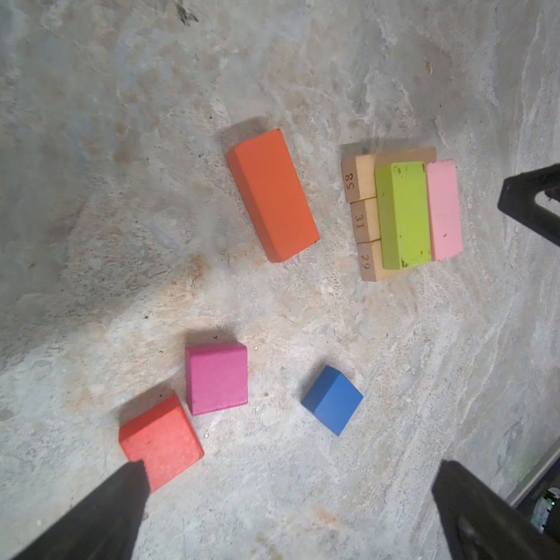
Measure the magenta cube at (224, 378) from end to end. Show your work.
Actual span: about 3.1 cm
Edges: (186, 380), (247, 377)
Span in the image = sqrt((247 - 186)^2 + (380 - 377)^2) = 61 px
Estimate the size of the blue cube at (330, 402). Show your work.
Actual span: about 2.9 cm
Edges: (319, 419), (347, 379)
Span in the image = sqrt((347 - 319)^2 + (419 - 379)^2) = 49 px
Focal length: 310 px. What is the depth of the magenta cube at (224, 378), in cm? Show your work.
Distance from the camera = focal length * actual span / span in the image = 310 * 3.1 / 61 = 15.8 cm
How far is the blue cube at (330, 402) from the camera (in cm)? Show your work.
Distance from the camera = focal length * actual span / span in the image = 310 * 2.9 / 49 = 18.3 cm
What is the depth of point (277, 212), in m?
0.169
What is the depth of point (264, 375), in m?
0.190
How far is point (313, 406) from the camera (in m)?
0.195
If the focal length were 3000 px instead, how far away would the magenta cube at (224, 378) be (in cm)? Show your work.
Distance from the camera = focal length * actual span / span in the image = 3000 * 3.1 / 61 = 152.5 cm
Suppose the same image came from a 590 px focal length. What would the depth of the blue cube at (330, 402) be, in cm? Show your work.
Distance from the camera = focal length * actual span / span in the image = 590 * 2.9 / 49 = 34.9 cm
